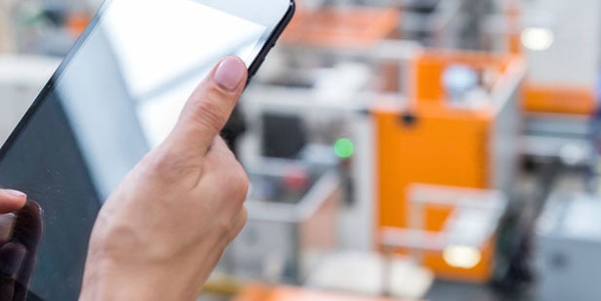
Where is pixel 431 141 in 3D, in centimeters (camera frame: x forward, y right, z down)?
(918, 92, -6)

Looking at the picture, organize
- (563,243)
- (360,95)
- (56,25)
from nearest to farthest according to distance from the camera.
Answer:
(563,243) < (360,95) < (56,25)

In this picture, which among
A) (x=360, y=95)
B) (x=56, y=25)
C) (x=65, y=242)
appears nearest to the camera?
(x=65, y=242)

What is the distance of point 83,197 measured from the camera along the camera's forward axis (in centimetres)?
108

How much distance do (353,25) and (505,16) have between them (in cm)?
166

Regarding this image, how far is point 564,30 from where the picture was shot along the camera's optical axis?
11.4 meters

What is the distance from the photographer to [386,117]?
929 centimetres

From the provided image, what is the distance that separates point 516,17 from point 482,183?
119 inches

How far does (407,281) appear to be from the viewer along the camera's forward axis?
7.61 metres

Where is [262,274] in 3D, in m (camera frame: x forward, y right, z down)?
(7.34, -0.22, 0.70)

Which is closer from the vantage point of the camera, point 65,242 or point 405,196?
point 65,242

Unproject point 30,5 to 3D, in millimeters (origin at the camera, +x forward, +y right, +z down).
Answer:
(11652, -2429, -1308)

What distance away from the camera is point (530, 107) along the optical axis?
11708 mm

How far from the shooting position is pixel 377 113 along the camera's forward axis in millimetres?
9228

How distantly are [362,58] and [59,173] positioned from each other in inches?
364

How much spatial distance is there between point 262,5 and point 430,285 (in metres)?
8.14

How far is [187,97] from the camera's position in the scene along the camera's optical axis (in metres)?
1.08

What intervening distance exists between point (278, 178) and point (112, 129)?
6.96 meters

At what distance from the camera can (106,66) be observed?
1.21 m

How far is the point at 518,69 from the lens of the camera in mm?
9955

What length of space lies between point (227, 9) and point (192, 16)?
45 millimetres

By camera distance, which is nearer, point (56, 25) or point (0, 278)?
point (0, 278)

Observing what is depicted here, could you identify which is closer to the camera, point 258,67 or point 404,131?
point 258,67
